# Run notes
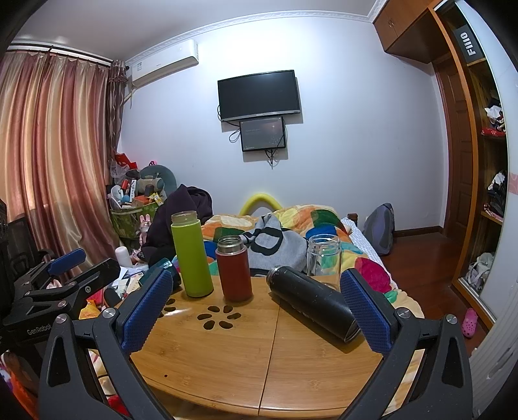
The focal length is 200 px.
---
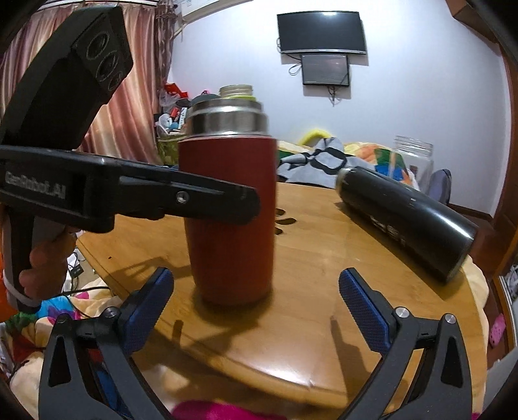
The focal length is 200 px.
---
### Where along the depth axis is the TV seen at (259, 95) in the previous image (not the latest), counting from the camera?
Approximately 158 centimetres.

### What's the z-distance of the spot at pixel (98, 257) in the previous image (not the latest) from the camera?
Approximately 147 centimetres.

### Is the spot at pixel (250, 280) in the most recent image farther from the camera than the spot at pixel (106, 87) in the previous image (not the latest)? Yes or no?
No.

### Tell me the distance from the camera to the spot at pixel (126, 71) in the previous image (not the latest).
Approximately 168 centimetres.

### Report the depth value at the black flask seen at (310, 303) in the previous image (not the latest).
Approximately 28 centimetres.

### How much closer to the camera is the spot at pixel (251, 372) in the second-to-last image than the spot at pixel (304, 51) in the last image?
101 centimetres.

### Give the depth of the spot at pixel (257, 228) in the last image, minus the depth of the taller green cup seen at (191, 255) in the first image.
-27 centimetres.

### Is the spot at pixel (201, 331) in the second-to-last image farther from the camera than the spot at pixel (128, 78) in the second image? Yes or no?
No.

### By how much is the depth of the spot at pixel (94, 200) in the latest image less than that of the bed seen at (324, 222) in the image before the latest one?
91 centimetres.

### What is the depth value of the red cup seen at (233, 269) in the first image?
Approximately 36 centimetres.

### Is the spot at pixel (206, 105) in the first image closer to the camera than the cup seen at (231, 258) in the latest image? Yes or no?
No.

